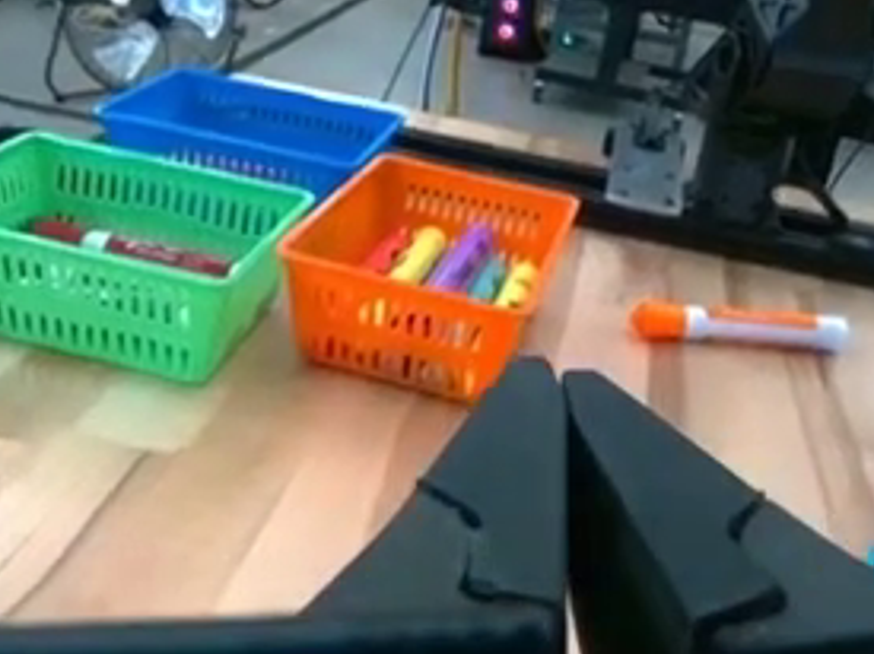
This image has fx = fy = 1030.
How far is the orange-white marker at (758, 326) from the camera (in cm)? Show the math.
Physical size ≈ 11.8 cm
Opposite edges: (630, 317), (846, 333)
Size in the image = √((846 - 630)² + (333 - 317)²) = 217 px
Distance from the camera = focal length · physical size / size in the image = 1030 · 11.8 / 217 = 56.0 cm
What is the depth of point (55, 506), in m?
0.351
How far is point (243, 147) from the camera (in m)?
0.544
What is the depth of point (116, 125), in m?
0.555
